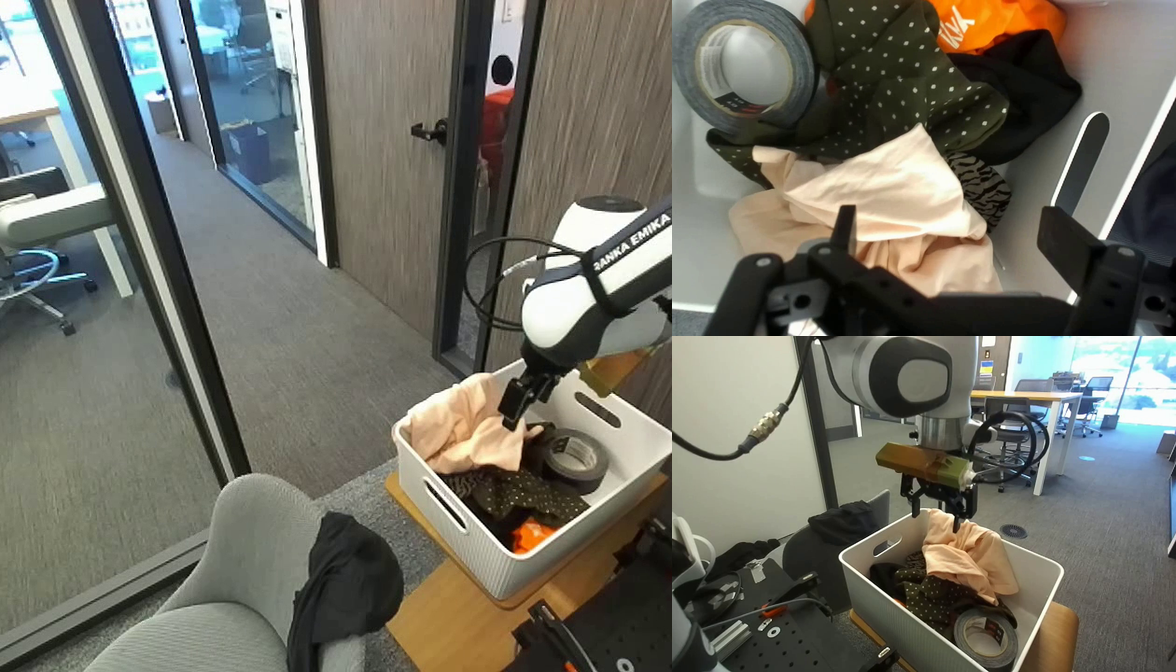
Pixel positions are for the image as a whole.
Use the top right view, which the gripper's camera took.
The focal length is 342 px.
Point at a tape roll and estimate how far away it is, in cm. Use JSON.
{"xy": [687, 61], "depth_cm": 29.3}
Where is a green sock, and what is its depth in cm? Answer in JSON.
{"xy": [907, 88], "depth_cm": 27.7}
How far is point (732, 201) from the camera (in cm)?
40.6
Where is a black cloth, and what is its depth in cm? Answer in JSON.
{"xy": [1036, 88], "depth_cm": 29.6}
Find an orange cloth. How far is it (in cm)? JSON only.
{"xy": [1004, 19], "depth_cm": 29.0}
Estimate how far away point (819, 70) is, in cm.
32.8
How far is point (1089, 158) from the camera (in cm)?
29.3
